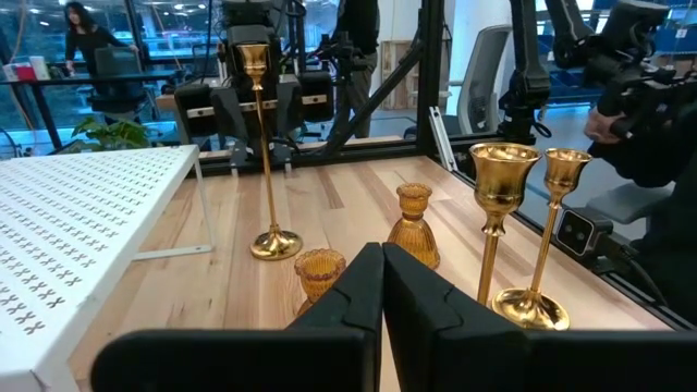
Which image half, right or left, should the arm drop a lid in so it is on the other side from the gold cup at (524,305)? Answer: left
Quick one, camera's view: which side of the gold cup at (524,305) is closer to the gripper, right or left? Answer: left
